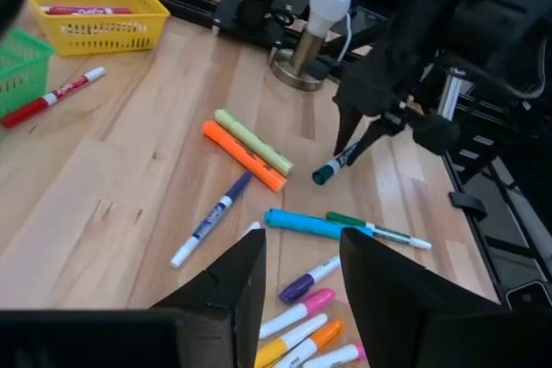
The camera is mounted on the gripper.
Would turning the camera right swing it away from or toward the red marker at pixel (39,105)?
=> away from
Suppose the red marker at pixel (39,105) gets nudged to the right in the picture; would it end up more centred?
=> yes
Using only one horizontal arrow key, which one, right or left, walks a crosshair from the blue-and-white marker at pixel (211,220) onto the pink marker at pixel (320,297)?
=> right
